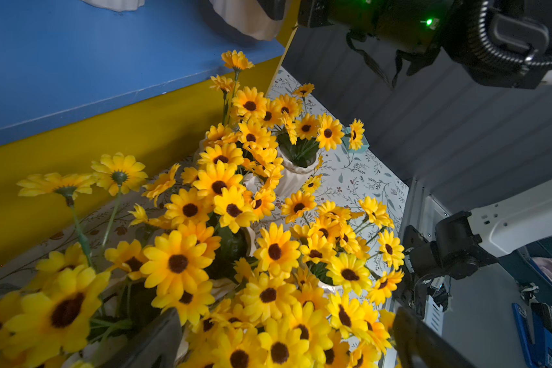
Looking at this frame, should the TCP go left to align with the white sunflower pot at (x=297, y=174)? no
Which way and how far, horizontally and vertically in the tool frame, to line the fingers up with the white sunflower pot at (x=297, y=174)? right 2.0 cm, down 4.7 cm
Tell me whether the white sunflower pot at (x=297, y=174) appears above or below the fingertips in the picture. above
